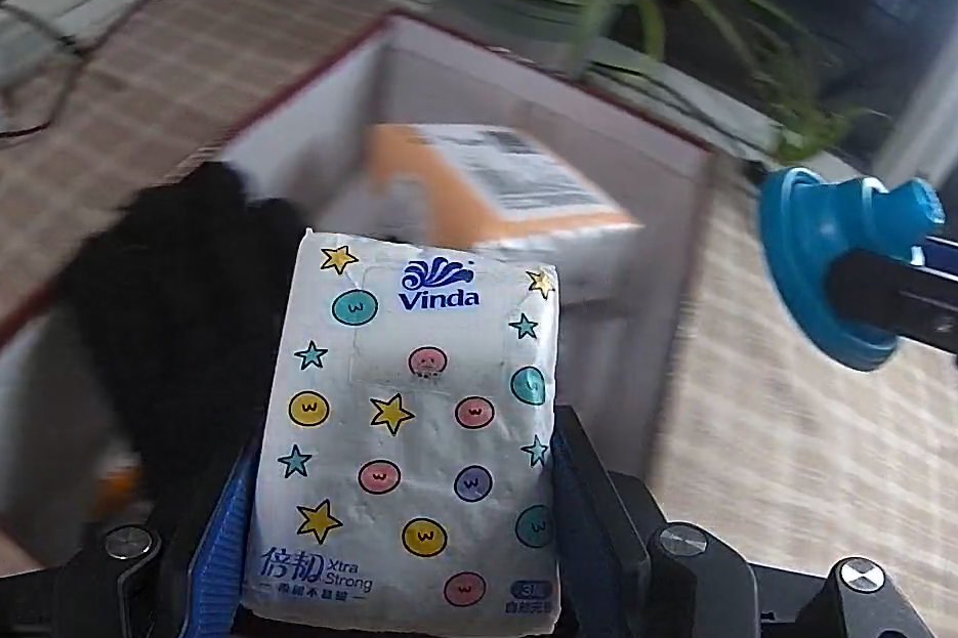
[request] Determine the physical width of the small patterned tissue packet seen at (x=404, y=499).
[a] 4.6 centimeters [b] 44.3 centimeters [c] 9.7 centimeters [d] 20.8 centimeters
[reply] [a]
